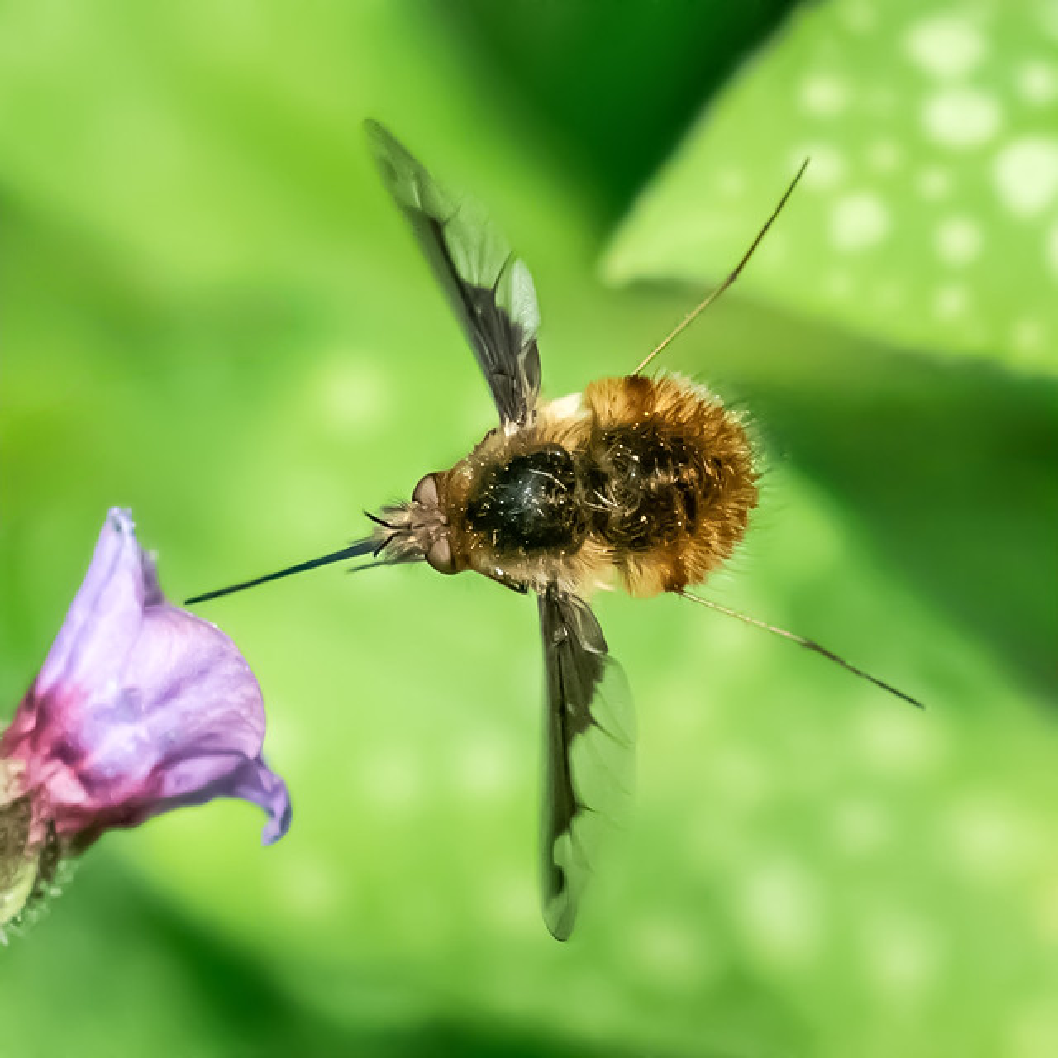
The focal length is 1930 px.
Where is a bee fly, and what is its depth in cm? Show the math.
Position in the image: (566, 513)
Endpoints: (374, 123), (566, 936)
Apparent size = sqrt((566 - 374)^2 + (936 - 123)^2) = 835 px
True size ≈ 2.5 cm
Distance = focal length * true size / apparent size = 1930 * 2.5 / 835 = 5.8 cm
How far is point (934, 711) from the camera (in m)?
0.071
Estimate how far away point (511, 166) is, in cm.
8.1
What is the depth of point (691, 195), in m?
0.074
